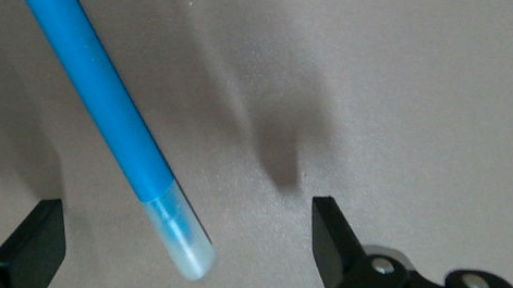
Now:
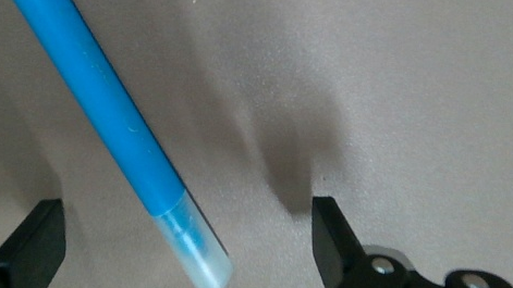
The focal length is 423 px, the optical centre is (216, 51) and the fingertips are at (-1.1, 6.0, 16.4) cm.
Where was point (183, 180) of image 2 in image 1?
[172, 171]
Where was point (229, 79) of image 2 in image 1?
[220, 78]
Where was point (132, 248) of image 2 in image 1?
[121, 232]
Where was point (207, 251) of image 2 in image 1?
[192, 238]
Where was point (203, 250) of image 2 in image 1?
[188, 237]
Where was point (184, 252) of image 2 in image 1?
[170, 238]
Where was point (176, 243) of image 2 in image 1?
[164, 229]
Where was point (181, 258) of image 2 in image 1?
[167, 243]
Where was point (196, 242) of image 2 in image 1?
[182, 229]
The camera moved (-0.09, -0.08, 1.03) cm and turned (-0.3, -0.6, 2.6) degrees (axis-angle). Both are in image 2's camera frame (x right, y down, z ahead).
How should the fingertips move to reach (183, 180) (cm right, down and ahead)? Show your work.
In image 1: (172, 171)
Lens distortion: small
Without the rotation = (172, 171) rotated by (0.3, 0.6, -2.6) degrees = (182, 170)
Shift in y = 170 - 180 = -10 px
Pixels from centre = 170 - 51 = 119 px
Depth = (focal length * move down - pixels from centre * move ahead) / shift = (423 * (-0.08) - 119 * 1.03) / (-10) = (-33.84 - 122.57) / (-10) = -156.41 / (-10) = 15.6 cm
Right of the camera = (x - centre x) * depth / focal length = (183 - 216) * 15.6 / 423 = -1.2 cm
Down from the camera = (y - centre y) * depth / focal length = (180 - 51) * 15.6 / 423 = 4.8 cm
From the fingertips = (right, down, depth) - fingertips = (-1.2, 4.8, 15.6) - (-1.1, 6.0, 16.4) = (-0.1, -1.2, -0.8) cm
Would the fingertips close on that exact spot? maybe
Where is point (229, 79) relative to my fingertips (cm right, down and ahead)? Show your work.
In image 1: (220, 78)
Lens distortion: small
Without the rotation = (220, 78) rotated by (0.3, 0.6, -2.6) degrees = (226, 75)
Shift in y = 75 - 79 = -4 px, too small to triangulate
Estimated depth: about 14.7 cm
Right of the camera = (x - centre x) * depth / focal length = (229 - 216) * 14.7 / 423 = 0.5 cm
Down from the camera = (y - centre y) * depth / focal length = (79 - 51) * 14.7 / 423 = 1.0 cm
From the fingertips = (right, down, depth) - fingertips = (0.5, 1.0, 14.7) - (-1.1, 6.0, 16.4) = (1.6, -5.0, -1.7) cm
Would the fingertips close on that exact spot? no
